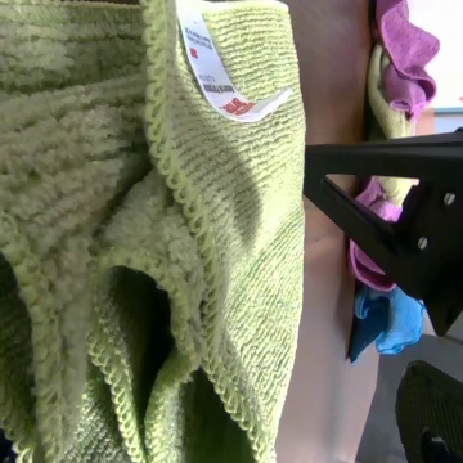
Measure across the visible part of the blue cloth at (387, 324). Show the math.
Actual size ≈ 7.8 cm
Endpoints: (355, 324), (422, 324)
Size in the image = 422 - 355 = 67 px
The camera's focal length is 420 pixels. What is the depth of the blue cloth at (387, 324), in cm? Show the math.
Distance = focal length * actual size / size in the image = 420 * 7.8 / 67 = 48.9 cm
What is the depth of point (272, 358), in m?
0.122
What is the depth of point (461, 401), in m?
0.073
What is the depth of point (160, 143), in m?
0.069
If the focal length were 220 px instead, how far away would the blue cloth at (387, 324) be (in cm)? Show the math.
Distance = focal length * actual size / size in the image = 220 * 7.8 / 67 = 25.6 cm
